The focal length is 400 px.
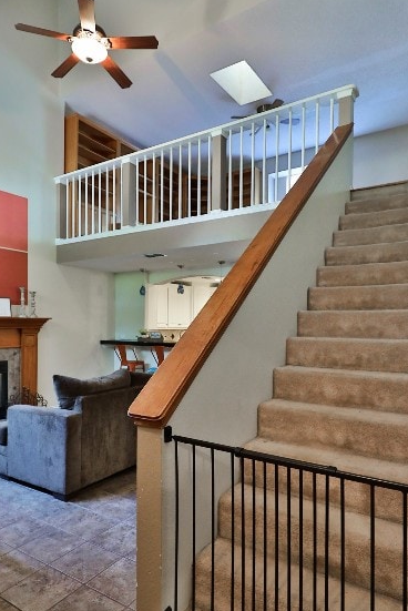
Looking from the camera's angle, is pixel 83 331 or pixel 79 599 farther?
pixel 83 331

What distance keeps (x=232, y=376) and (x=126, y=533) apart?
1397 millimetres

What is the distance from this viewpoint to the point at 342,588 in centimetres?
121

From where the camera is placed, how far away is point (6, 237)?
5.81 metres

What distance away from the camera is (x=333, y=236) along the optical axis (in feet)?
11.8

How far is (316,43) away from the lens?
5.11m

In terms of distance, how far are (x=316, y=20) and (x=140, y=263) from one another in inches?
156

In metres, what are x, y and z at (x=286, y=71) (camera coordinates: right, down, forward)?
(1.12, -3.18, 5.72)

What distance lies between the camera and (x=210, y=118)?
7.16 metres

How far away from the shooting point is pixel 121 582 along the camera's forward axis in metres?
2.00

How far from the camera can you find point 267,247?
242 cm

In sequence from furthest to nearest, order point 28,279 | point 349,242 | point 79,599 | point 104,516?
point 28,279 → point 349,242 → point 104,516 → point 79,599

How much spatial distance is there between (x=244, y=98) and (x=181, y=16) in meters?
1.63

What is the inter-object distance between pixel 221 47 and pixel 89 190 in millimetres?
3536

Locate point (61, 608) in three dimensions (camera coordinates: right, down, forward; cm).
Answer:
(-69, 147, 179)

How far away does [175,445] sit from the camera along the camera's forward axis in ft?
4.97

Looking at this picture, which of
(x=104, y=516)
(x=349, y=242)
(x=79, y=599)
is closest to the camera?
(x=79, y=599)

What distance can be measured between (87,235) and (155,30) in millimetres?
2896

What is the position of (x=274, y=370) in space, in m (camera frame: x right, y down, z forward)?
(0.44, 0.42, 2.50)

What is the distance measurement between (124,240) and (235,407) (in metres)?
4.36

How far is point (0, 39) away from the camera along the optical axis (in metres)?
5.79

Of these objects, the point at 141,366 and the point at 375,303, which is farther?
the point at 141,366

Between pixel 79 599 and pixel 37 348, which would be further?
pixel 37 348
